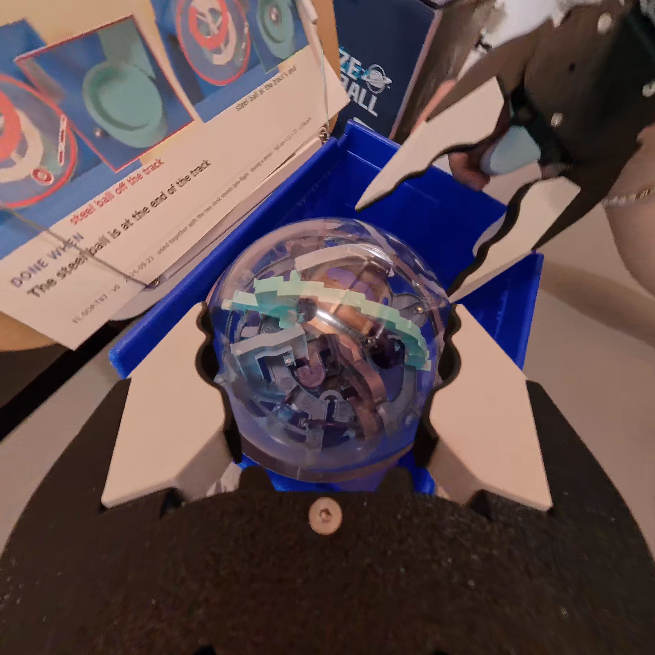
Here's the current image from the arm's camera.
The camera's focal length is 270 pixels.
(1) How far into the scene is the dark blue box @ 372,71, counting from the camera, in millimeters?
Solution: The depth is 312 mm.
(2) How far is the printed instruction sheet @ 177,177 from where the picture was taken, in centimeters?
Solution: Its depth is about 16 cm.
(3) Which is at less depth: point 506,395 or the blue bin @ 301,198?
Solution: The closer one is point 506,395.
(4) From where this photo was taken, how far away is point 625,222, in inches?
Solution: I'd say 10 in.
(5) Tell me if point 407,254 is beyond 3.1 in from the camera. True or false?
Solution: true
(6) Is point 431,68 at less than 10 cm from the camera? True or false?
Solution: false
